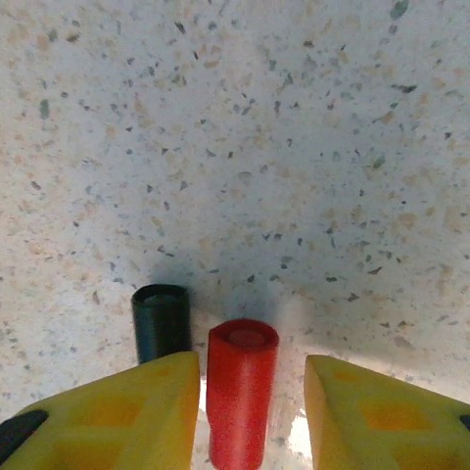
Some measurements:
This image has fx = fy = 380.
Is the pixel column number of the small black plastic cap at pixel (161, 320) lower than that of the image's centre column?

yes

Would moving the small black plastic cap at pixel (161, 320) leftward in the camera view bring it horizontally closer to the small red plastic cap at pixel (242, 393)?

no

